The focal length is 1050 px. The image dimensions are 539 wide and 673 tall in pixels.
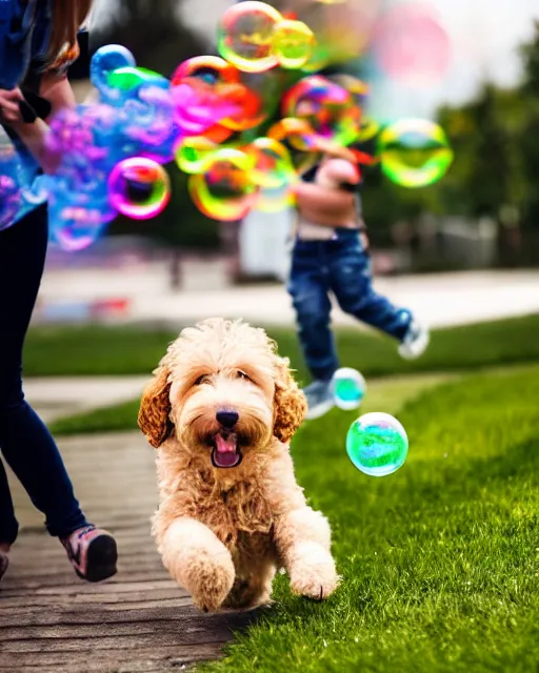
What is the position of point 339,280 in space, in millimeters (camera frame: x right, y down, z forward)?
(427, -343, 6387)

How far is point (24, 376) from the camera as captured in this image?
36.7 ft

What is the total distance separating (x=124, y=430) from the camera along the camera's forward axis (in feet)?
25.2

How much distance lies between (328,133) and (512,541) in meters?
3.47

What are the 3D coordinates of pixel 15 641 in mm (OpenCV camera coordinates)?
(-828, 996, 3410)

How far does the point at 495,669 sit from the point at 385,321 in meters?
4.15

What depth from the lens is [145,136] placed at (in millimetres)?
5898

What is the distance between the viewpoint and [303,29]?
616 cm

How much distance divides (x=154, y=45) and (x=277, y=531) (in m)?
34.7

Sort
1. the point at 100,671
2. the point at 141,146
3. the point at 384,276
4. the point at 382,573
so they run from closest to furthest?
the point at 100,671, the point at 382,573, the point at 141,146, the point at 384,276

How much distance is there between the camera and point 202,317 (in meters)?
18.3

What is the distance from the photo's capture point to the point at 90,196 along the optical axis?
6.27 m

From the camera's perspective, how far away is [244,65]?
6.07 metres

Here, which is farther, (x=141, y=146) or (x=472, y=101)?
(x=472, y=101)

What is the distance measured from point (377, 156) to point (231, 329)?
3976mm

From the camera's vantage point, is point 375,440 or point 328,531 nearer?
point 328,531

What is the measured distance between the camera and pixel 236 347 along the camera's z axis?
10.9ft

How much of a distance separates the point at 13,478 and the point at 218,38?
2.90 m

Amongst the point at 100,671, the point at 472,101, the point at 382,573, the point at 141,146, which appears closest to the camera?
the point at 100,671

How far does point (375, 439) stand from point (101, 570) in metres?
1.21

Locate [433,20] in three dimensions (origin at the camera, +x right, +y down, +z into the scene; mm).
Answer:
(1348, -2605, 8625)

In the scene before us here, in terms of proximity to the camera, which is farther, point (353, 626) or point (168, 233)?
point (168, 233)

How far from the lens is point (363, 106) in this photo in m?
7.26
